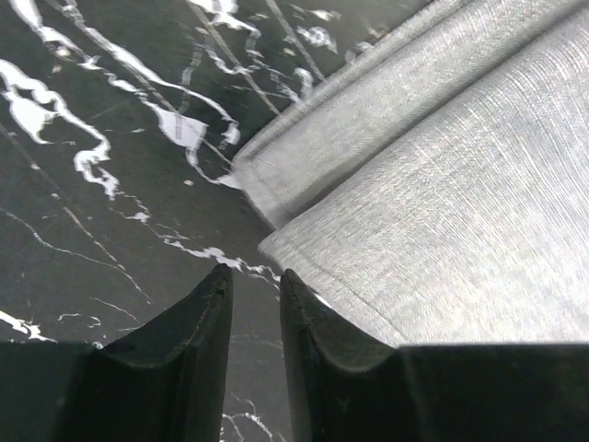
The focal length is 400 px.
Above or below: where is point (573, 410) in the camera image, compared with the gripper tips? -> below
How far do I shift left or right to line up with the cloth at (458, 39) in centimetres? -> right 7.0
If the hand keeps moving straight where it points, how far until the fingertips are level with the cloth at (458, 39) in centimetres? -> 5.2
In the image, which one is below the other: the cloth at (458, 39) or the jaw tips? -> the jaw tips
